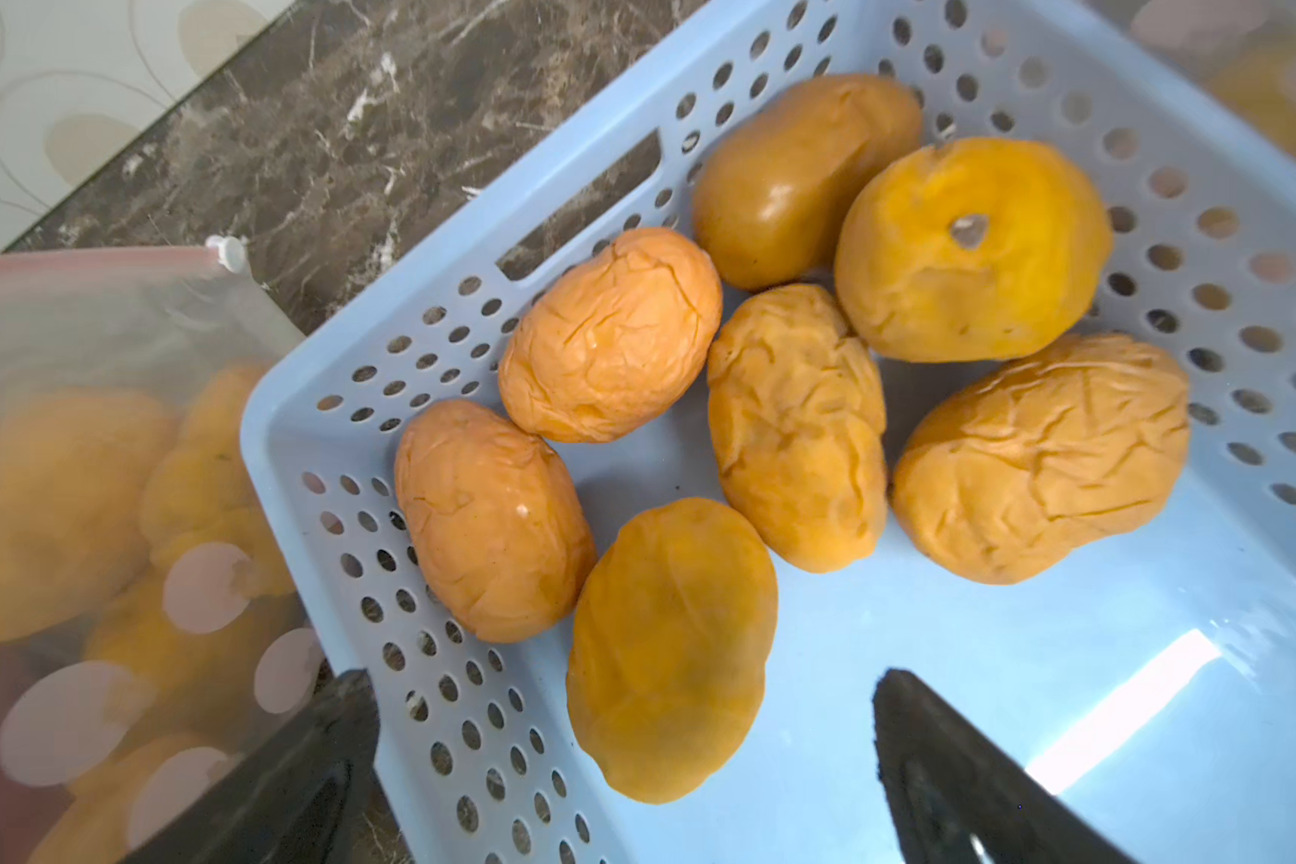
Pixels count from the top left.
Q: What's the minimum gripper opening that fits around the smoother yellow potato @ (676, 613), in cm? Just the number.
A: 5.8
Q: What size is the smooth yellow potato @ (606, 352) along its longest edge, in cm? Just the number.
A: 8.2
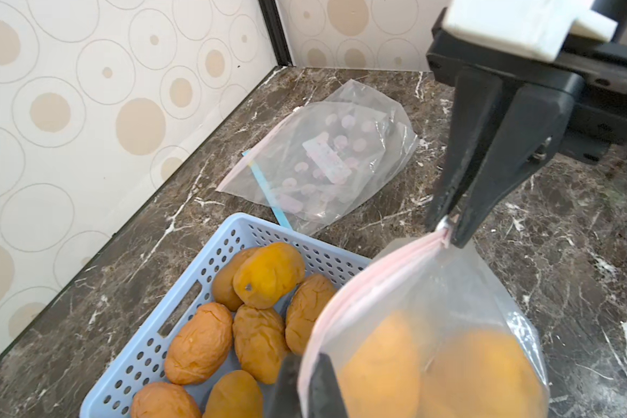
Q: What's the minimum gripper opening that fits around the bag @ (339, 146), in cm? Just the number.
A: 26.8
